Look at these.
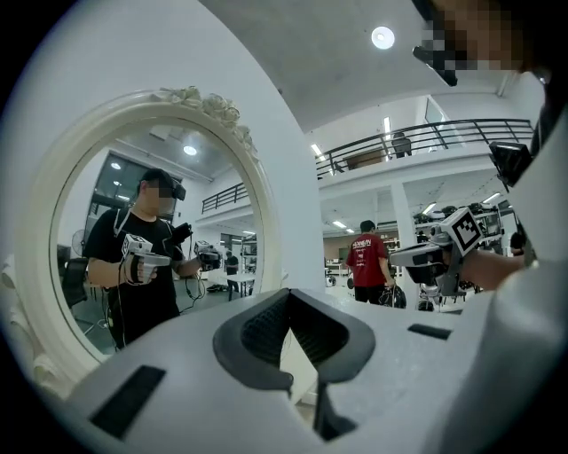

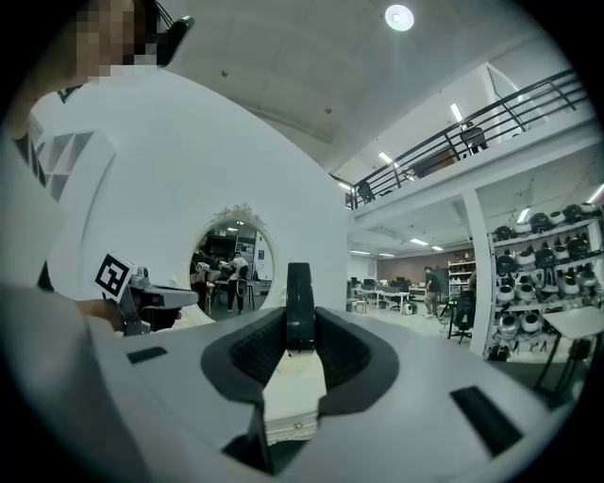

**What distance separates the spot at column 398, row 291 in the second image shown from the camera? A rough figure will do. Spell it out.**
sixteen feet

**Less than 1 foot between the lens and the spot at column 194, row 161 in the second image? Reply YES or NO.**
NO

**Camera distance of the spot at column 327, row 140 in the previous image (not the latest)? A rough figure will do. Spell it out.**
fourteen feet

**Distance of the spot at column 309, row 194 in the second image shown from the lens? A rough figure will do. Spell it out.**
three feet

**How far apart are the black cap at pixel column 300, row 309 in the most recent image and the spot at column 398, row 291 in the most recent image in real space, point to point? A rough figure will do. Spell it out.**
twenty-one feet

